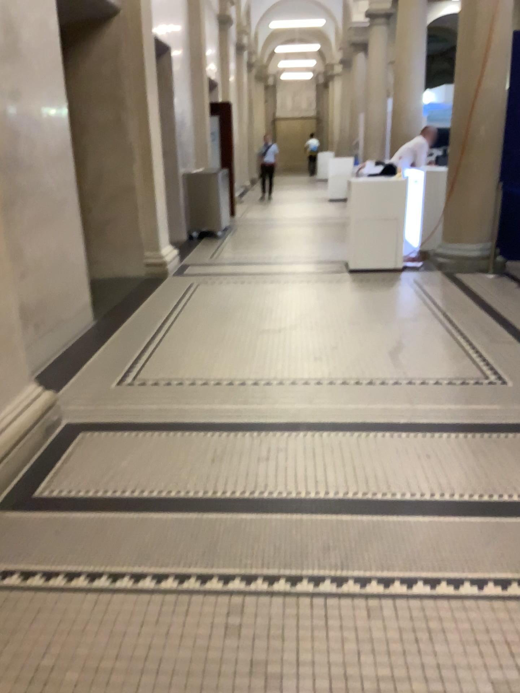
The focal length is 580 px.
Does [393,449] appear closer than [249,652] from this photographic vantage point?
No

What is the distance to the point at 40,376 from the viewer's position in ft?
12.6

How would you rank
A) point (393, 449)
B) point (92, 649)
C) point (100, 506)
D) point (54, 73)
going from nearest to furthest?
point (92, 649), point (100, 506), point (393, 449), point (54, 73)

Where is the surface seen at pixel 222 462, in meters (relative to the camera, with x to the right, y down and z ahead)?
(-0.17, 0.59, 2.76)

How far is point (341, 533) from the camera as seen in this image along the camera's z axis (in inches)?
87.7

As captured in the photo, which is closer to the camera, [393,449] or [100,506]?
[100,506]

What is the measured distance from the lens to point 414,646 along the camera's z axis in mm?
1722

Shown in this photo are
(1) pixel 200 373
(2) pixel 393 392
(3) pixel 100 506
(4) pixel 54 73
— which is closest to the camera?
(3) pixel 100 506

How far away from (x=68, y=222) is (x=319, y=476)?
3.03m

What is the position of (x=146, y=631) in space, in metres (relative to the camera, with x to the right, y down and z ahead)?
(-0.35, 0.90, 1.80)

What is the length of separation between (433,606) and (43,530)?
147 centimetres

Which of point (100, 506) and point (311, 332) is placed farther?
point (311, 332)

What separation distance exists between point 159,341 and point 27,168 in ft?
4.95

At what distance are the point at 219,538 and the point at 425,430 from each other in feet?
4.38

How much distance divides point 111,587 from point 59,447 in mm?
1115

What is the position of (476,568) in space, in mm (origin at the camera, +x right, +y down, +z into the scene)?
(753, 794, 2018)

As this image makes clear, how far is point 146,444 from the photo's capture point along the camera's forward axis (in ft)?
9.71

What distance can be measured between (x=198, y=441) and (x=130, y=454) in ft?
1.13

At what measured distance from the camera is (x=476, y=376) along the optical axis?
3.67 metres

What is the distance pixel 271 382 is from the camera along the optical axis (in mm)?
3693

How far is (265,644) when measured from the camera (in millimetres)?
1764

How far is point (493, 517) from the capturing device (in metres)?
2.31

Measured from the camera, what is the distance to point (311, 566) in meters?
2.04
